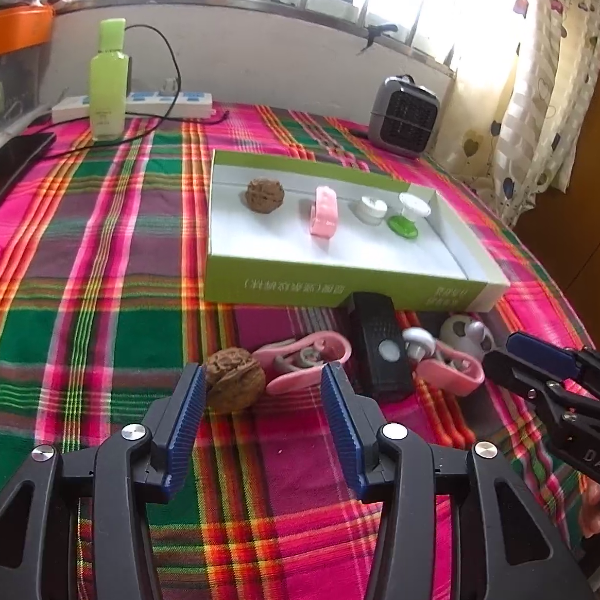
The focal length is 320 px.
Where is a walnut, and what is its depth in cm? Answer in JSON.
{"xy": [235, 377], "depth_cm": 13.1}
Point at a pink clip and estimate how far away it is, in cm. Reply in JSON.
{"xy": [324, 212], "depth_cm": 23.5}
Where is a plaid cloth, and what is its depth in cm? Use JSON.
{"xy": [37, 322], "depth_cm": 14.9}
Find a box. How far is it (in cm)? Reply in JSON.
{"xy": [263, 259], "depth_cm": 16.3}
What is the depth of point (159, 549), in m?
0.090
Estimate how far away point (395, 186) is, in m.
0.295
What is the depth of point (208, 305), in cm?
18.2
